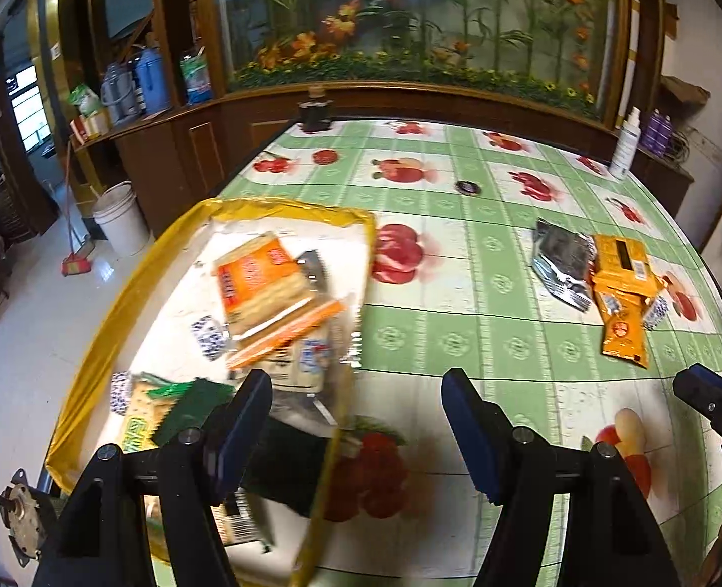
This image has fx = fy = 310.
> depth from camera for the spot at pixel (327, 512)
143 millimeters
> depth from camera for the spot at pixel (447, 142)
498 millimeters
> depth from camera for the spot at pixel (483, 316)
237 millimeters
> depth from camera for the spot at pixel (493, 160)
451 millimeters
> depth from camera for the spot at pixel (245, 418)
85 millimeters
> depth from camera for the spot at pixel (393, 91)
1033 millimeters
